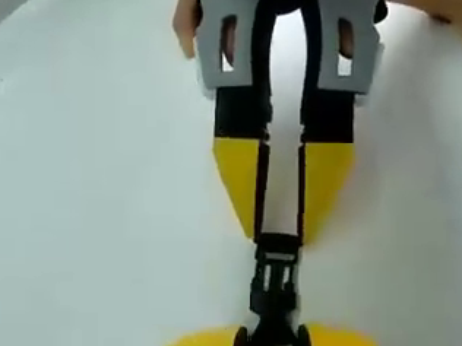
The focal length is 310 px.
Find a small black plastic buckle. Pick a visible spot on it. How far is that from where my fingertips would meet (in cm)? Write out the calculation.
Where the fingertips would meet: at (257, 300), depth ≈ 12.4 cm
Small black plastic buckle: at (274, 298), depth ≈ 13.6 cm
Forward = object depth - fingertip depth = 13.6 - 12.4 = 1.2 cm
Right of the fingertips ≈ 0.7 cm
Down from the fingertips ≈ 0.4 cm
Distance = √(forward² + right² + down²) = √(1.2² + 0.7² + 0.4²) = 1.4 cm
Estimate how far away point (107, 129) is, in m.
0.223
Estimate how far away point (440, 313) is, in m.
0.126
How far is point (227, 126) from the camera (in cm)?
13.8
